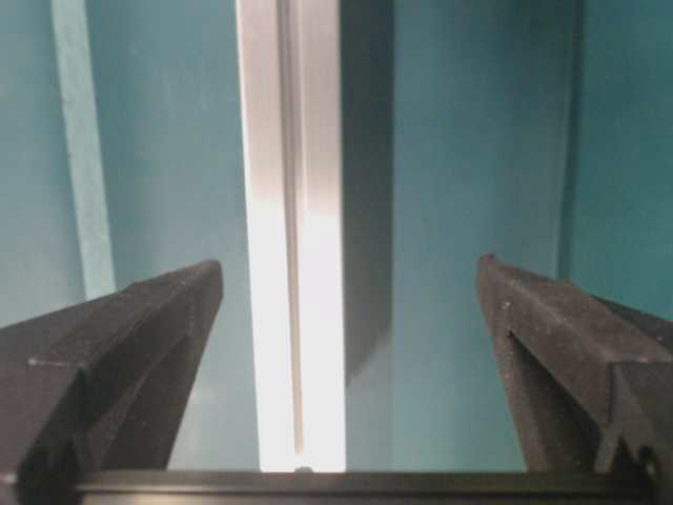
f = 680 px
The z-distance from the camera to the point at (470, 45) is 25.0 cm.
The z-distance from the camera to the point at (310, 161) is 20.7 cm.
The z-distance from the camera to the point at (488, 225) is 26.8 cm.
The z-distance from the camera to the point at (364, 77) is 25.2 cm.
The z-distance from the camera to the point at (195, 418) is 29.7 cm.
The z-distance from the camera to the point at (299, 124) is 20.7 cm.
